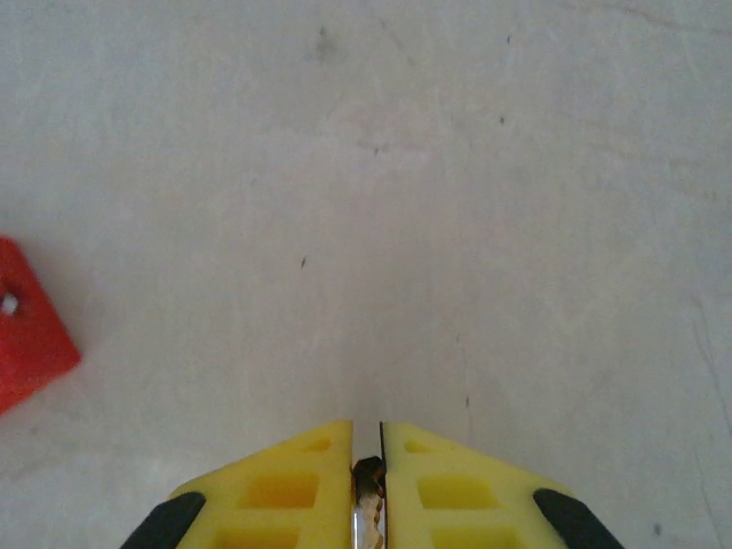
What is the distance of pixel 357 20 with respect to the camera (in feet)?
0.354

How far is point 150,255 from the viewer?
0.111 meters

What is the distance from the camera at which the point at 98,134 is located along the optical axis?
0.113 meters

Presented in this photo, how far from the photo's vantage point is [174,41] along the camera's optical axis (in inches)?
4.42

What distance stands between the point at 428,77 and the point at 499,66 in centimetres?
1.7

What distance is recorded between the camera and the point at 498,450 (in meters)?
0.102

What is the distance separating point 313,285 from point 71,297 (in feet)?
0.205

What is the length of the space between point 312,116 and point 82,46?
64mm

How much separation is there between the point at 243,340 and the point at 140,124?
0.060 metres

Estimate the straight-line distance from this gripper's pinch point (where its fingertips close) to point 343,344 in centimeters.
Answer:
2.4

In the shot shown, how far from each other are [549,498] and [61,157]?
0.429 feet

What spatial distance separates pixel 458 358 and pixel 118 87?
0.354 ft

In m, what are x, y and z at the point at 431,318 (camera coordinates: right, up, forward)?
(0.016, -0.010, 0.104)

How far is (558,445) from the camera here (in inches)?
3.96

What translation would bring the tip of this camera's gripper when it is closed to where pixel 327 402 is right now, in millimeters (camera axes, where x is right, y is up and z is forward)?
(-9, 5, 13)

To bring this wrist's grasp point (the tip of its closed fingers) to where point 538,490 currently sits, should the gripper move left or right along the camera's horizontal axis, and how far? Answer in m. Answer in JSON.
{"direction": "right", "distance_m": 0.024}

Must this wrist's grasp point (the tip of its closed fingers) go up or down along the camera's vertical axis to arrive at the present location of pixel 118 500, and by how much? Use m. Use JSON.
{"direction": "down", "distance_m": 0.020}

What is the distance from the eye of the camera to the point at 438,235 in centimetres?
10.5

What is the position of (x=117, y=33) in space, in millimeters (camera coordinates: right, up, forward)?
(-62, 62, 114)

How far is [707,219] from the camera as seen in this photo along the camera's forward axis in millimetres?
99

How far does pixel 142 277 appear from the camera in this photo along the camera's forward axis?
11.1cm

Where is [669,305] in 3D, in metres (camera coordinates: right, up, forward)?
(0.069, -0.007, 0.099)
